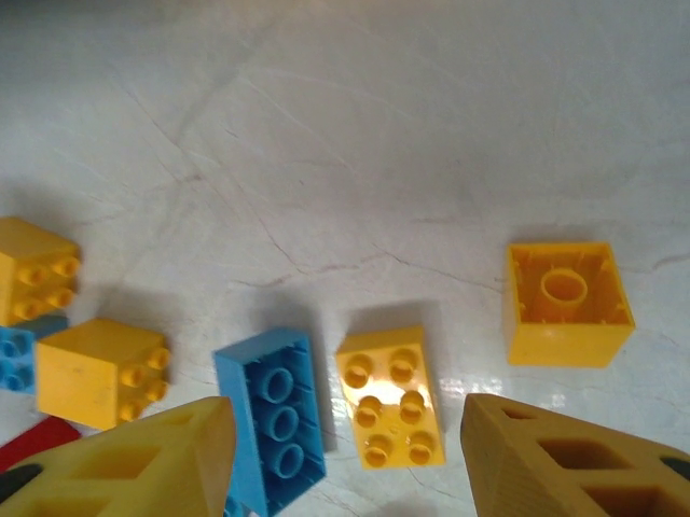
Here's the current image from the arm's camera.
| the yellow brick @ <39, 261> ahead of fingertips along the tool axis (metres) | 0.088 |
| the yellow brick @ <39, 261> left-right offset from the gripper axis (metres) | left by 0.127 |
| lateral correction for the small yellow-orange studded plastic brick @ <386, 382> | right |
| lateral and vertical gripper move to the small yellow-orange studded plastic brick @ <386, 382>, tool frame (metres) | right by 0.015, then down by 0.034 |
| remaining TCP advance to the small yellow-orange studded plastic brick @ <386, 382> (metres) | 0.048 |
